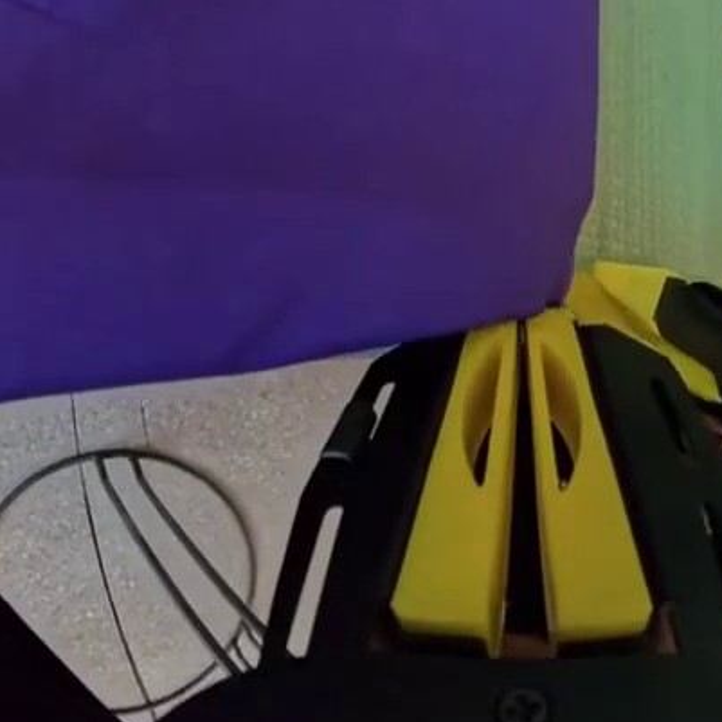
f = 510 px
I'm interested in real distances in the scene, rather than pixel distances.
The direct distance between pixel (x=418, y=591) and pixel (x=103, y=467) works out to 728 mm.
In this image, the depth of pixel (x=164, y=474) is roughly 745 mm.
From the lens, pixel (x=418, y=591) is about 68 mm away.
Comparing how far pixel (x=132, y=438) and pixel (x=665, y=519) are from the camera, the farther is pixel (x=132, y=438).
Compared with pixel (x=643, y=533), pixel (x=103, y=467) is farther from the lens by 615 mm.
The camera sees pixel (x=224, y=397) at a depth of 796 mm.
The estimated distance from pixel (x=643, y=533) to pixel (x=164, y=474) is 774 mm.
